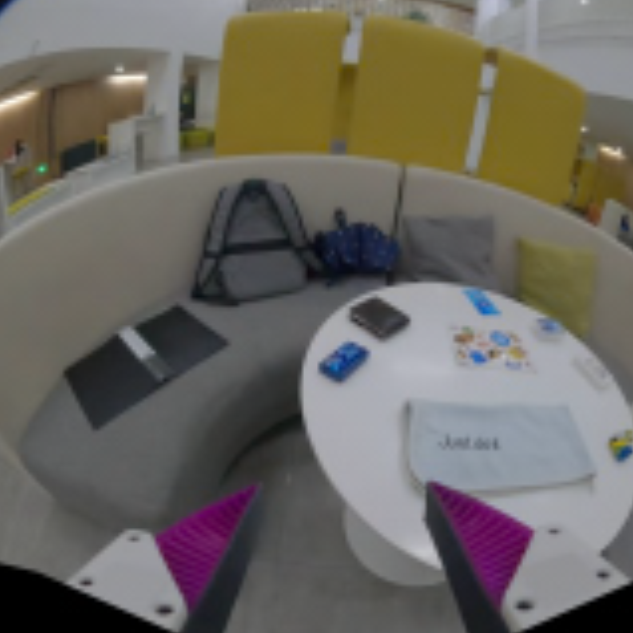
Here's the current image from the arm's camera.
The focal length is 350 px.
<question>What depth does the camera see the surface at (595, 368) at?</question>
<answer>approximately 67.6 centimeters</answer>
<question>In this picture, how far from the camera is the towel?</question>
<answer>approximately 53.1 centimeters</answer>
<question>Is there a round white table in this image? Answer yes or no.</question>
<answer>yes</answer>
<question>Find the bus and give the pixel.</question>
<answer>I can't see the bus here.</answer>
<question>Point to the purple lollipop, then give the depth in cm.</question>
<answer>I can't spot any purple lollipop.</answer>
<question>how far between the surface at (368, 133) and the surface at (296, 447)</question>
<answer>approximately 137.2 centimeters</answer>
